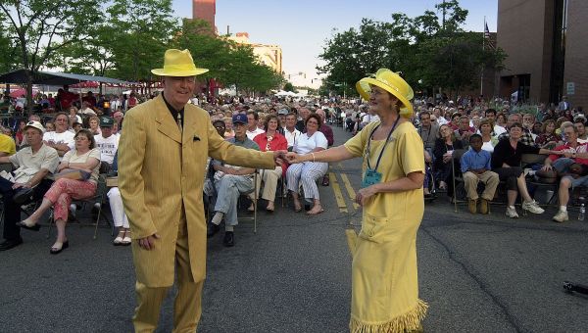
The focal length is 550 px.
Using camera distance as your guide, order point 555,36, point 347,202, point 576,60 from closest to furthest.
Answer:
point 347,202, point 576,60, point 555,36

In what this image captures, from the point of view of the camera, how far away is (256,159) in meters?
4.09

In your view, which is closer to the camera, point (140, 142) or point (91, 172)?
point (140, 142)

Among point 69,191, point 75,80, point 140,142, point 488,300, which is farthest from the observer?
point 75,80

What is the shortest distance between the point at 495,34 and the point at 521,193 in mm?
49469

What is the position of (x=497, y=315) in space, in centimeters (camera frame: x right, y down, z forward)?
(161, 119, 437)

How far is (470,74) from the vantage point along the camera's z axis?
30578mm

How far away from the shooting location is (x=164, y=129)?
3.39 m

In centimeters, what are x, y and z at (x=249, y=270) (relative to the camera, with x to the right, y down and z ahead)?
(-45, 106, 558)

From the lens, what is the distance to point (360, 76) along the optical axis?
1817 inches

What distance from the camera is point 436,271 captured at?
18.1ft

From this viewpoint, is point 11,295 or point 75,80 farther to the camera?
point 75,80

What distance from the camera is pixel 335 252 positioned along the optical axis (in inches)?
245

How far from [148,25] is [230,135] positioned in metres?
17.0

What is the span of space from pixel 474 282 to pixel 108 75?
36.8m

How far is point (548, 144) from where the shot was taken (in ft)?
33.9

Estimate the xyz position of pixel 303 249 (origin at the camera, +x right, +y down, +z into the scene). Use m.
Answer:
(0.11, 0.96, 6.37)

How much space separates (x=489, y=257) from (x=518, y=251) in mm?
523

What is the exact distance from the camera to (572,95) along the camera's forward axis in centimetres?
3056

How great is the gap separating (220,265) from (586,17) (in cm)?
2971

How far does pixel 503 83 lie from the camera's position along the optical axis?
46.1 m

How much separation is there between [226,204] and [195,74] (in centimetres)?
367
